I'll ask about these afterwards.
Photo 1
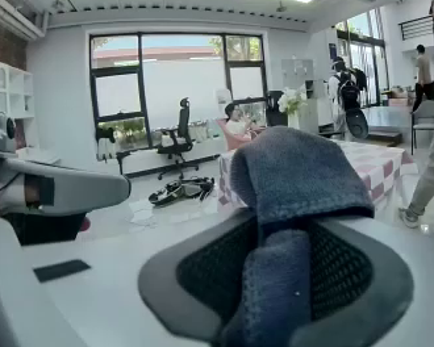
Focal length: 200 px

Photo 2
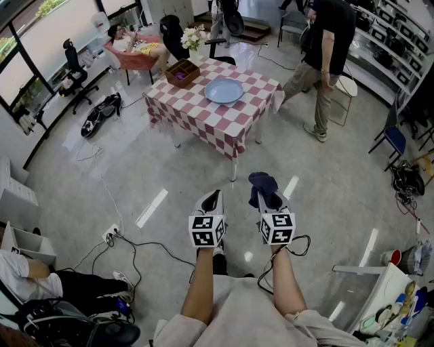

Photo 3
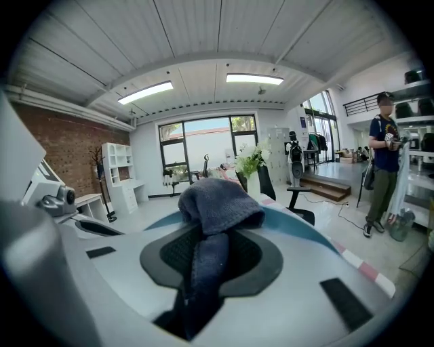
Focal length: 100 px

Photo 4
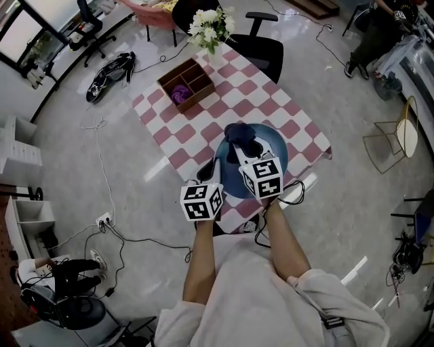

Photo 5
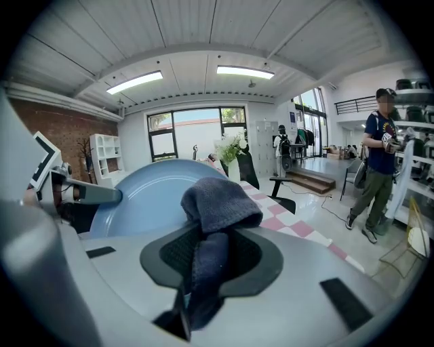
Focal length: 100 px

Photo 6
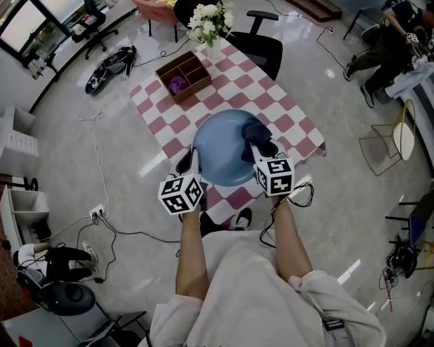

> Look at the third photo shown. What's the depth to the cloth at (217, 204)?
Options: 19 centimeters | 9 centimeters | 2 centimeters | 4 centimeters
9 centimeters
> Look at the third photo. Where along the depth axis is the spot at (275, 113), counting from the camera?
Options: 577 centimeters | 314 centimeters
314 centimeters
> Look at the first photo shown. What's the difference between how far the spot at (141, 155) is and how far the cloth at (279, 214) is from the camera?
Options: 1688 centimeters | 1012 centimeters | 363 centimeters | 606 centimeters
363 centimeters
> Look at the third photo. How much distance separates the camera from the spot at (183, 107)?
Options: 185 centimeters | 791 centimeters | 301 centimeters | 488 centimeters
301 centimeters
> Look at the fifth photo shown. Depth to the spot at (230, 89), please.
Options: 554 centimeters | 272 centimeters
272 centimeters
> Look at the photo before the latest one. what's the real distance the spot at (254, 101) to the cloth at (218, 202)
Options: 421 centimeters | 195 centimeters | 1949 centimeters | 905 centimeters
421 centimeters
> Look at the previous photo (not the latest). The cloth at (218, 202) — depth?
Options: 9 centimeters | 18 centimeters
9 centimeters
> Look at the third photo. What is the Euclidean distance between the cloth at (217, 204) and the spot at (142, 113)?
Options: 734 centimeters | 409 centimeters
409 centimeters
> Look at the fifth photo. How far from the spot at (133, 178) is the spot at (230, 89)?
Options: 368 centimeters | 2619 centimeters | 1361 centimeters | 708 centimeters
368 centimeters
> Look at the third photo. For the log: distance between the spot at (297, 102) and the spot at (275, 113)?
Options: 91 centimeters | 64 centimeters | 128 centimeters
91 centimeters
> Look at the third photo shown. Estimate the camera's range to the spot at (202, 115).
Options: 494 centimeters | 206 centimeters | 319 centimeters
319 centimeters
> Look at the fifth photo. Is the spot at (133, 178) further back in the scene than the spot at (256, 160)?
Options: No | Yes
No
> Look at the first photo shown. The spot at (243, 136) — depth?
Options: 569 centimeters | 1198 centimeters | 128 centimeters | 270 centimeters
270 centimeters
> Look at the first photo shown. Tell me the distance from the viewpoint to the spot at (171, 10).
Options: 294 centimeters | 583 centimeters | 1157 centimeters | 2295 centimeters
294 centimeters
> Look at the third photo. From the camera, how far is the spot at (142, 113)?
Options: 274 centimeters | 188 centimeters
274 centimeters
